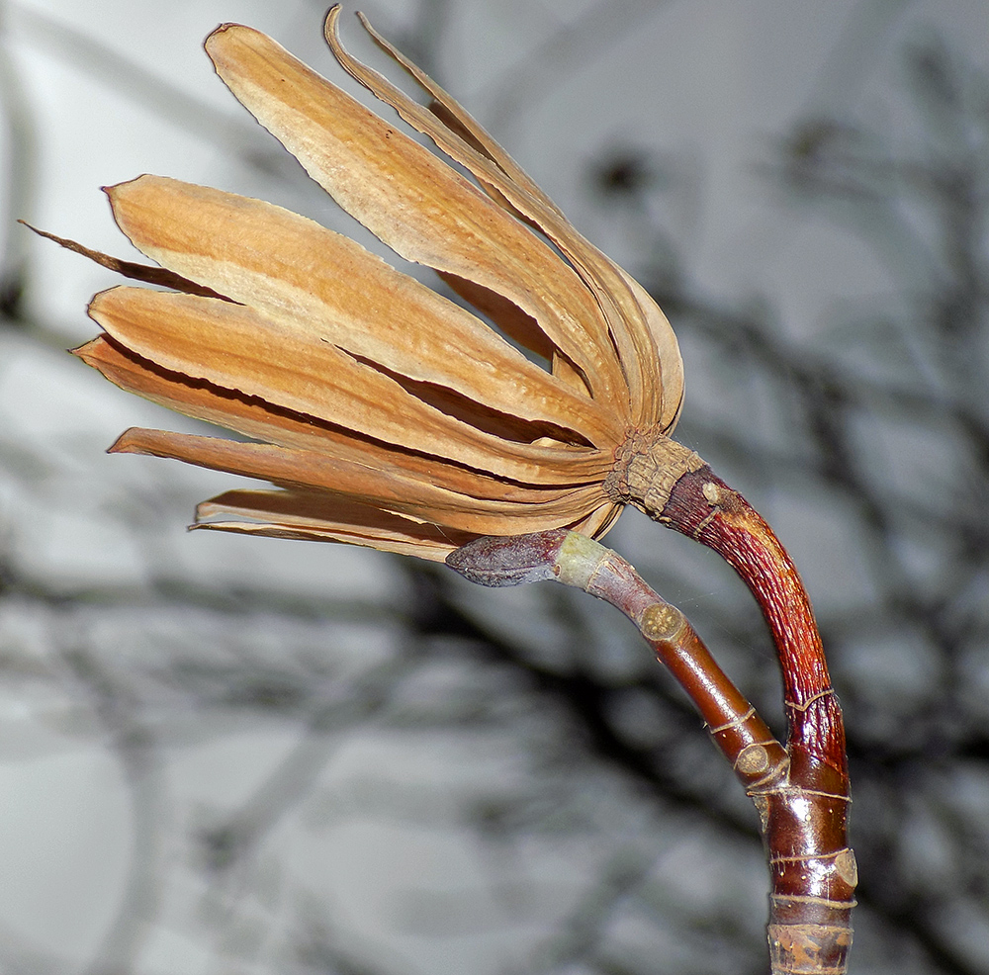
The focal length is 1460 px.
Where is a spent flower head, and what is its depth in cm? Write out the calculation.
Position in the image: (384, 338)
Opposite edges: (107, 190), (680, 472)
Size in the image = sqrt((680 - 107)^2 + (472 - 190)^2) = 639 px
Actual size ≈ 4.8 cm
Depth = focal length * actual size / size in the image = 1460 * 4.8 / 639 = 11.0 cm
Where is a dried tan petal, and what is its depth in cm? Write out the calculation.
Position in the image: (301, 427)
Opposite edges: (75, 352), (597, 479)
Size in the image = sqrt((597 - 75)^2 + (479 - 352)^2) = 537 px
Actual size ≈ 4.1 cm
Depth = focal length * actual size / size in the image = 1460 * 4.1 / 537 = 11.1 cm
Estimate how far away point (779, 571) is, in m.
0.109
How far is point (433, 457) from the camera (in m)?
0.112
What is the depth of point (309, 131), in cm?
11.0
